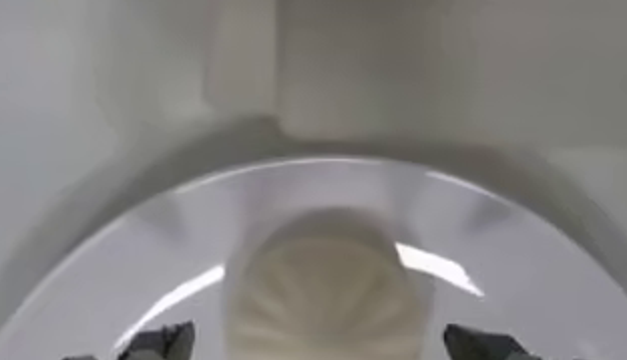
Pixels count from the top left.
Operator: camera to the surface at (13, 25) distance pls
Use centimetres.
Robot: 27.8 centimetres.
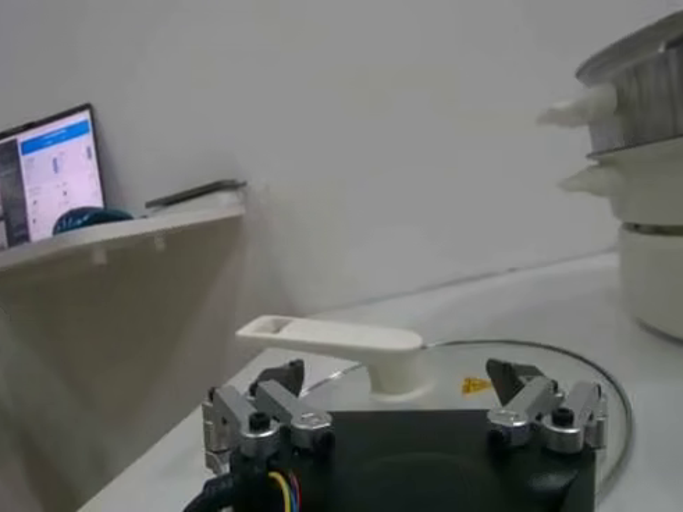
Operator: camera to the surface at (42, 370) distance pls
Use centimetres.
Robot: 94.3 centimetres.
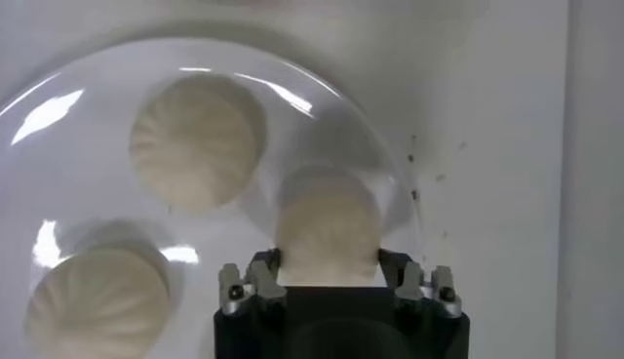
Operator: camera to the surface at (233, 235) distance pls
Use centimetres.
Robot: 23.4 centimetres.
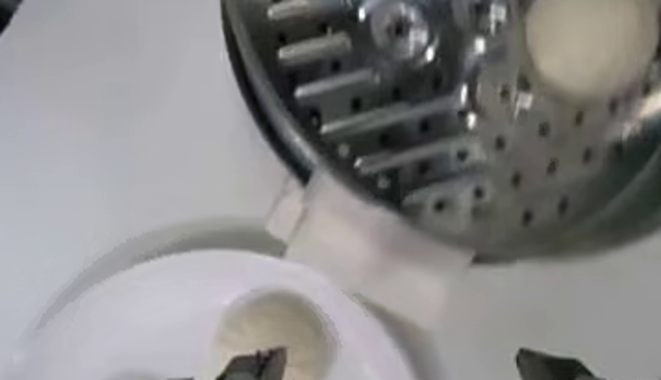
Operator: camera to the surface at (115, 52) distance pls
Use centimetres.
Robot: 48.6 centimetres.
